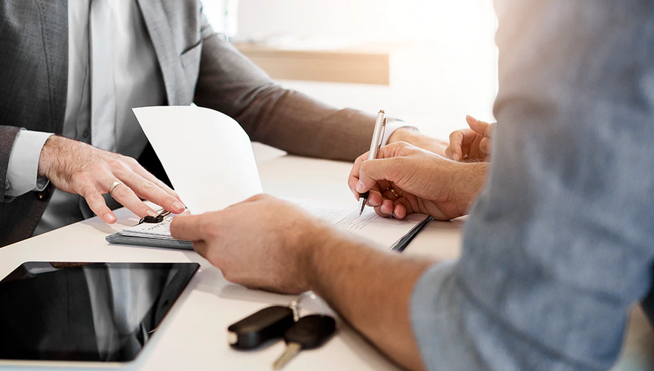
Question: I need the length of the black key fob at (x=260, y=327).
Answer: Roughly 0.060 metres.

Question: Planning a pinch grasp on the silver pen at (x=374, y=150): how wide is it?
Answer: Roughly 0.011 metres.

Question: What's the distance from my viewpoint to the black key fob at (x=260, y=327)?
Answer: Roughly 0.743 metres.

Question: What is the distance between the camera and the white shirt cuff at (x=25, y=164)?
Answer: Roughly 1.096 metres.

